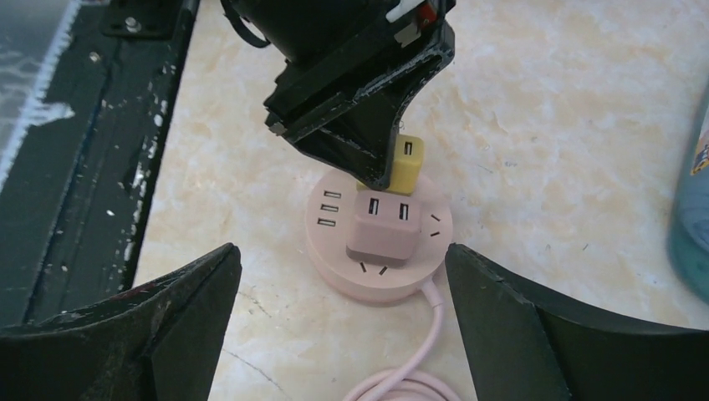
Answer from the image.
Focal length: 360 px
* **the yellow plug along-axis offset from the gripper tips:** 0.090 m.
